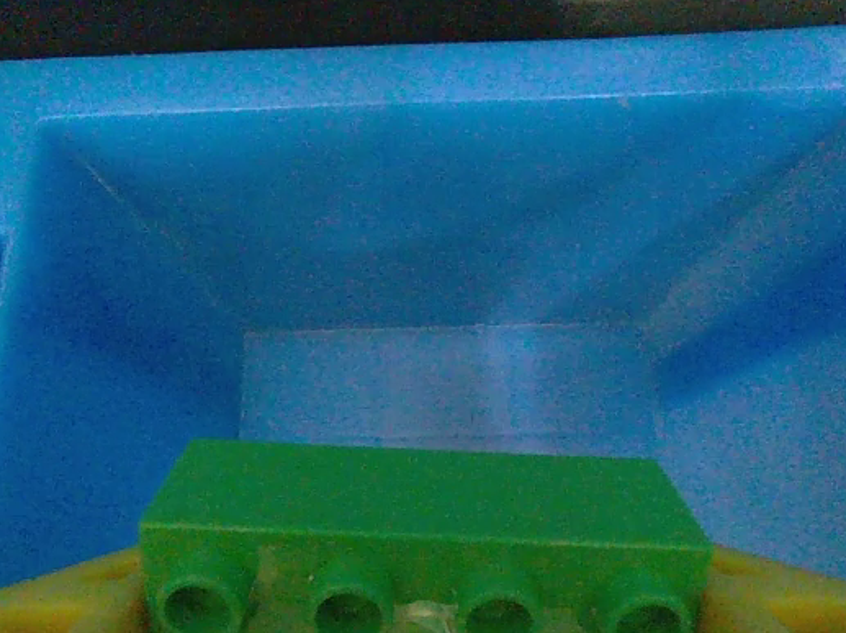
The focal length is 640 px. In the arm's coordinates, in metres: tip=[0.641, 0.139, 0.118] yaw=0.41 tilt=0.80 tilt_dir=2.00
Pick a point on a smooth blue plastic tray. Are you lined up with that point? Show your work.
Smooth blue plastic tray: pixel (622, 247)
Spot straight below the gripper: (417, 569)
Error right in the image ≈ 0.047 m
Error up in the image ≈ 0.068 m
Image right, in the arm's axes = (cos(yaw), sin(yaw)) = (cos(0.41), sin(0.41)) = (0.917, 0.399)
Image up, in the arm's axes = (-sin(yaw), cos(yaw)) = (-0.399, 0.917)
Move = error right × image right + error up × image up = 0.047 × (0.917, 0.399) + 0.068 × (-0.399, 0.917) = (0.016, 0.081) m
Target = tip + move = (0.641, 0.139) + (0.016, 0.081) = (0.657, 0.220) m
Length of the move = √(0.016² + 0.081²) = 0.083 m
Lined up (within 0.02 m)? 0.083 ≥ 0.02, so no
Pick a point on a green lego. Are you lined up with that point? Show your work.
Green lego: pixel (328, 583)
Spot straight below the gripper: (417, 569)
Error right in the image ≈ -0.009 m
Error up in the image ≈ -0.001 m
Image right, in the arm's axes = (cos(yaw), sin(yaw)) = (cos(0.41), sin(0.41)) = (0.917, 0.399)
Image up, in the arm's axes = (-sin(yaw), cos(yaw)) = (-0.399, 0.917)
Move = error right × image right + error up × image up = -0.009 × (0.917, 0.399) + (-0.001) × (-0.399, 0.917) = (-0.008, -0.005) m
Target = tip + move = (0.641, 0.139) + (-0.008, -0.005) = (0.633, 0.134) m
Length of the move = √((-0.008)² + (-0.005)²) = 0.009 m
Lined up (within 0.02 m)? 0.009 < 0.02, so yes
